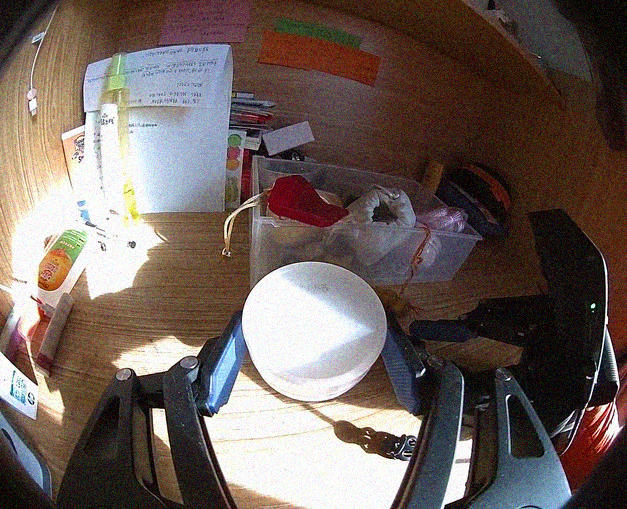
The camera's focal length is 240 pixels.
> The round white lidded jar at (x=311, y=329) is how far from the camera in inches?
about 3.9 inches
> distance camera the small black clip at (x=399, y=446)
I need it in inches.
about 4.3 inches
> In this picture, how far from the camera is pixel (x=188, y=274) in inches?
about 8.2 inches
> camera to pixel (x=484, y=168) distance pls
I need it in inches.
about 15.9 inches
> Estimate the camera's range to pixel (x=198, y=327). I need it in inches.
about 6.6 inches
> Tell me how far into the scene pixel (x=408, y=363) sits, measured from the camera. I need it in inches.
about 3.0 inches
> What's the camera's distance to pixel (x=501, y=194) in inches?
about 14.5 inches
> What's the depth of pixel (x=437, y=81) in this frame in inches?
about 13.9 inches
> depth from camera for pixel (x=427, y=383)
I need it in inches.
about 2.7 inches
